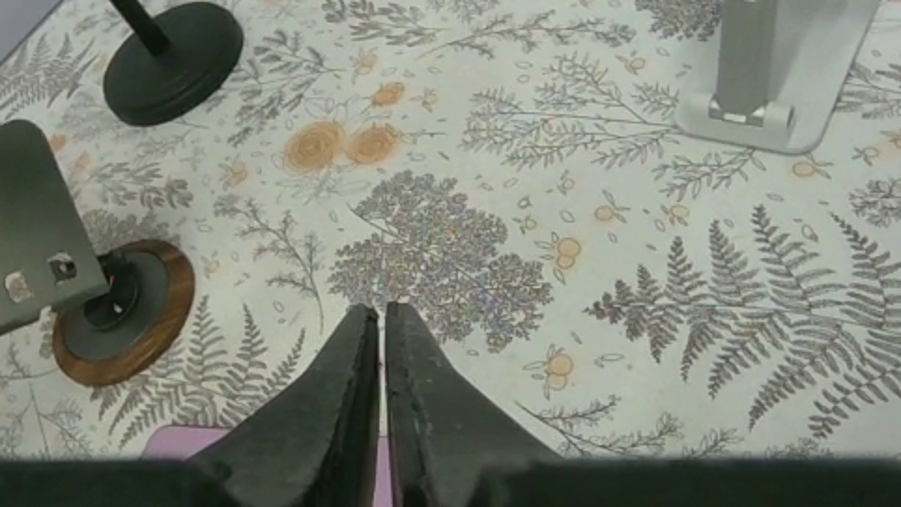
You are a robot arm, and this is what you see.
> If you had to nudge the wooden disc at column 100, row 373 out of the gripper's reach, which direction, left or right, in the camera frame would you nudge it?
Left.
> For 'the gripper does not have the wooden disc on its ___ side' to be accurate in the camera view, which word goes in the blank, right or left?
Right.
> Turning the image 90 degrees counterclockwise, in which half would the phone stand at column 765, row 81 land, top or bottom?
Top.
